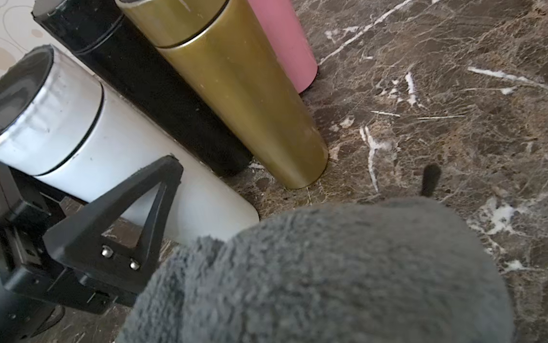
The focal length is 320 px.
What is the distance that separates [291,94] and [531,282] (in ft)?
0.70

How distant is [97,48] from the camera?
230 mm

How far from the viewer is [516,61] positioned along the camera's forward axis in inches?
11.52

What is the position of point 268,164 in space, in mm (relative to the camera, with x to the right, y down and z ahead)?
(-5, -7, 302)

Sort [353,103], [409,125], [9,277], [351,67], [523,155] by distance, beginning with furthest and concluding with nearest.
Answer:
[351,67] > [353,103] > [409,125] > [523,155] > [9,277]

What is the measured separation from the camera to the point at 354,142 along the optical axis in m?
0.33

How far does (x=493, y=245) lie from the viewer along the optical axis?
0.24 m

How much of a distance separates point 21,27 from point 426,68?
0.71 meters

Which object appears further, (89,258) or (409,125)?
(409,125)

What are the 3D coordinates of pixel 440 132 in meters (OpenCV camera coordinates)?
(0.154, -0.034, 0.296)

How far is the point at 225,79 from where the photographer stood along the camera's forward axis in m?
0.21

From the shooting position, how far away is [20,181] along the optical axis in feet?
0.69

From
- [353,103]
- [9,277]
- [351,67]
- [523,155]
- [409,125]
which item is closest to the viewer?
[9,277]

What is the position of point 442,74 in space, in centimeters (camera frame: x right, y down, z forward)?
(16.9, -9.1, 32.0)

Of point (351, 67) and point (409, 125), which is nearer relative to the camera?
point (409, 125)

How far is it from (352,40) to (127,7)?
28.9 cm

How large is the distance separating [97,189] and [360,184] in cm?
22.0

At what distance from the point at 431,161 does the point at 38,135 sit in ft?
0.94

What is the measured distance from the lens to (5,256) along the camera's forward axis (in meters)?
0.17

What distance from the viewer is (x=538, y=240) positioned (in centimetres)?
23.0

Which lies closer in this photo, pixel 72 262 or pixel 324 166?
pixel 72 262

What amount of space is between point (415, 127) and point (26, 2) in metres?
0.68

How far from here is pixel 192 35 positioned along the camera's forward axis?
0.18 metres
